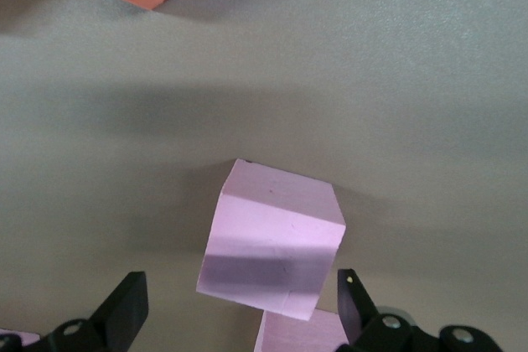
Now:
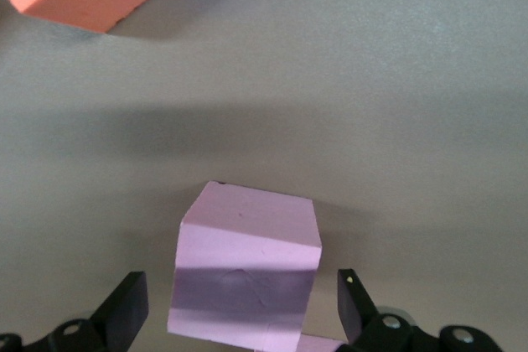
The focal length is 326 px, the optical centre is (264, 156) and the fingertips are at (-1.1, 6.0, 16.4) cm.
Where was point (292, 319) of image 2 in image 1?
[311, 288]
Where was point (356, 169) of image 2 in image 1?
[375, 159]
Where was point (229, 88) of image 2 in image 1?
[265, 73]
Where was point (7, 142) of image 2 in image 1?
[46, 107]
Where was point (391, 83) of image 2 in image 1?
[417, 82]
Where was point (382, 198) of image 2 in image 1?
[396, 187]
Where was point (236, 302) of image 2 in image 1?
[262, 268]
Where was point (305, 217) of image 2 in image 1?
[328, 199]
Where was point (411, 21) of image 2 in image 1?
[443, 25]
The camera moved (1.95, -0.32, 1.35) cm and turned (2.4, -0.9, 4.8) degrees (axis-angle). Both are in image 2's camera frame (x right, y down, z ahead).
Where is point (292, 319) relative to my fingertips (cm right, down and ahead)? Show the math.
Match in image 1: (311, 288)
Lens distortion: small
With the camera's turn undone = (311, 288) rotated by (-2.4, 0.9, -4.8) degrees = (329, 300)
Disparity in x = 329 - 292 = 37 px
Pixels from centre = 329 - 264 = 65 px
Depth = (focal length * move right - pixels from centre * move ahead) / disparity = (326 * 1.95 - 65 * 1.35) / 37 = (635.7 - 87.75) / 37 = 547.95 / 37 = 14.8 cm
Right of the camera = (x - centre x) * depth / focal length = (292 - 264) * 14.8 / 326 = 1.3 cm
Down from the camera = (y - centre y) * depth / focal length = (319 - 156) * 14.8 / 326 = 7.4 cm
From the fingertips = (right, down, depth) - fingertips = (1.3, 7.4, 14.8) - (-1.1, 6.0, 16.4) = (2.4, 1.4, -1.6) cm
Would the fingertips close on that exact spot? maybe
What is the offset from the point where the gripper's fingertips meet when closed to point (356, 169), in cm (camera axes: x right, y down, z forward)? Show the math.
Match in image 1: (375, 159)
Lens distortion: small
With the camera's turn undone = (375, 159) rotated by (-2.4, 0.9, -4.8) degrees = (381, 163)
Disparity in x = 381 - 356 = 25 px
Pixels from centre = 381 - 264 = 117 px
Depth = (focal length * move right - pixels from centre * move ahead) / disparity = (326 * 1.95 - 117 * 1.35) / 25 = (635.7 - 157.95) / 25 = 477.75 / 25 = 19.1 cm
Right of the camera = (x - centre x) * depth / focal length = (356 - 264) * 19.1 / 326 = 5.4 cm
Down from the camera = (y - centre y) * depth / focal length = (169 - 156) * 19.1 / 326 = 0.8 cm
From the fingertips = (right, down, depth) - fingertips = (5.4, 0.8, 19.1) - (-1.1, 6.0, 16.4) = (6.5, -5.2, 2.7) cm
Would the fingertips close on that exact spot? no
